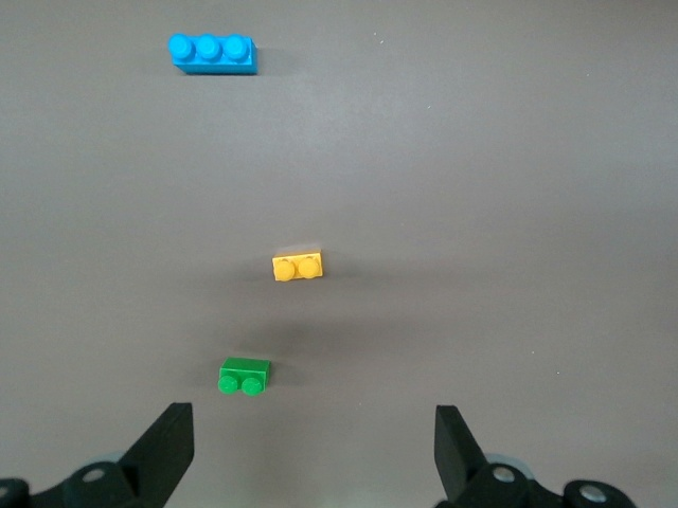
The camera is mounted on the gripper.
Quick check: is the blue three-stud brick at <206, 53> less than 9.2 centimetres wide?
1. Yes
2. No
1
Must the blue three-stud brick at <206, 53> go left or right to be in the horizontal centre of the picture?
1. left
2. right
2
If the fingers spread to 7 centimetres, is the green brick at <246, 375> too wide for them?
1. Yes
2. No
2
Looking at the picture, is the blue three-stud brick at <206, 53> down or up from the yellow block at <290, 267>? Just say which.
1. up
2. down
1
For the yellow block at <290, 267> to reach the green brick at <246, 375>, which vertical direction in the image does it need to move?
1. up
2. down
2
